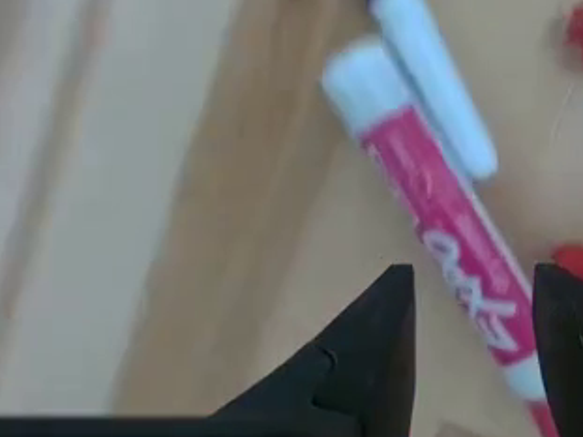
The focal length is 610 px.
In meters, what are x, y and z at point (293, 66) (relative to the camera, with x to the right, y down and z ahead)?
(0.001, -0.040, 0.161)

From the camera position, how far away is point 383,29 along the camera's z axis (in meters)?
0.144

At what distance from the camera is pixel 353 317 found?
0.084 metres

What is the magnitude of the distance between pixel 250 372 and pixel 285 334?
15 mm

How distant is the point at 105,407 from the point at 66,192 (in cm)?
6.3

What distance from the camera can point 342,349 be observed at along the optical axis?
0.243ft

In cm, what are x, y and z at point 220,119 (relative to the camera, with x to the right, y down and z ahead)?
(-1.8, -2.7, 16.9)

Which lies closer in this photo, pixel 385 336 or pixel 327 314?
pixel 385 336

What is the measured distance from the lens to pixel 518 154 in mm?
143

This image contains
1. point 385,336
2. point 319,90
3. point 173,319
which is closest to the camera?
point 385,336

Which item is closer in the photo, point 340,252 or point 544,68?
point 544,68

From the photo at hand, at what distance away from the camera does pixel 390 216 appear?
156 mm

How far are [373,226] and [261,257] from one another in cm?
3.2

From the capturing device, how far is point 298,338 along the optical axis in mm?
169

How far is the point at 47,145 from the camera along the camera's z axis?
188 mm

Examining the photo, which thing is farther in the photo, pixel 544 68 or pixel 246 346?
pixel 246 346

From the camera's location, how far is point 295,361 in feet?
0.237

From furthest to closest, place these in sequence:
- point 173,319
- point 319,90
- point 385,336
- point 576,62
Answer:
point 173,319 → point 319,90 → point 576,62 → point 385,336

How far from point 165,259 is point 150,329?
20mm

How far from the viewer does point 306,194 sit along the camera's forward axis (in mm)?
163

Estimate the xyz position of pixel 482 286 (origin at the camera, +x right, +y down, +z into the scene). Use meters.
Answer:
(0.043, 0.015, 0.133)

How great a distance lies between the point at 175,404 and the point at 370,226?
0.076m

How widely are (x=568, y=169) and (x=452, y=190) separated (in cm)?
3.2
